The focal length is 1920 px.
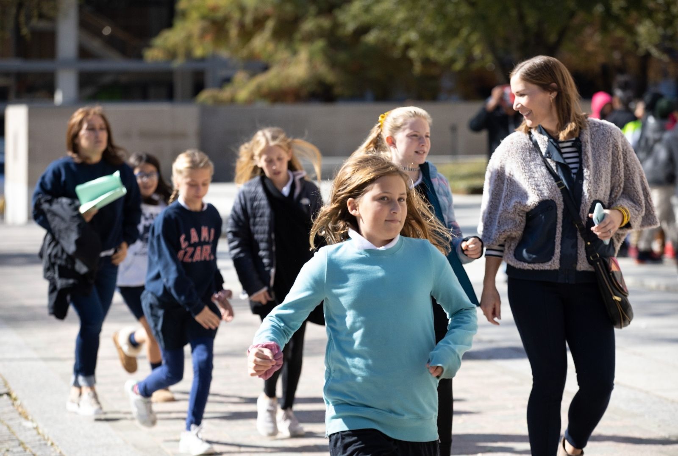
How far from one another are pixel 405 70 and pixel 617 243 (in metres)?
54.3

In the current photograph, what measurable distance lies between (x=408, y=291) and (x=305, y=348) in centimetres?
916

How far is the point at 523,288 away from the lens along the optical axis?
27.5 feet

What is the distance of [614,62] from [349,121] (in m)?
18.1

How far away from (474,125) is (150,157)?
9.71 m

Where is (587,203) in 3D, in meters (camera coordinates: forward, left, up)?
(8.19, -1.06, 0.10)

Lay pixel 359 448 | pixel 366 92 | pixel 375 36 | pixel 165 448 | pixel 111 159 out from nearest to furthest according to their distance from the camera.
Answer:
pixel 359 448 → pixel 165 448 → pixel 111 159 → pixel 375 36 → pixel 366 92

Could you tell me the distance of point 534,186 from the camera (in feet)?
27.0

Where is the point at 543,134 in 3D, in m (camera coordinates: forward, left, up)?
(8.43, -0.90, 0.41)

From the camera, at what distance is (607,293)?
26.3 feet

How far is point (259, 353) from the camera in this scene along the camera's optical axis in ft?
20.1

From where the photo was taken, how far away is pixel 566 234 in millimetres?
8187

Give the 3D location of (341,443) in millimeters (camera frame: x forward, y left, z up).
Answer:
(6441, -8, -721)

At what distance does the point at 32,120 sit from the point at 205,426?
2806 centimetres

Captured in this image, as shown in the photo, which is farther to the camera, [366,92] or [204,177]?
[366,92]

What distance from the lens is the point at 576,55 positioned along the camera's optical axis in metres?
50.5

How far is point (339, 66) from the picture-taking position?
60.2m

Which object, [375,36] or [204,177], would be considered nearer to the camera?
[204,177]

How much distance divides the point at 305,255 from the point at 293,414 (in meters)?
0.95

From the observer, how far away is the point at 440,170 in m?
46.6

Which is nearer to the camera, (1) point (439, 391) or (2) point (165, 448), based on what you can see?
(1) point (439, 391)

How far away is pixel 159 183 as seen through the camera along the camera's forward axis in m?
14.1

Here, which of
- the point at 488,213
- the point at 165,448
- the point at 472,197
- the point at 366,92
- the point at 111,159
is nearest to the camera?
the point at 488,213
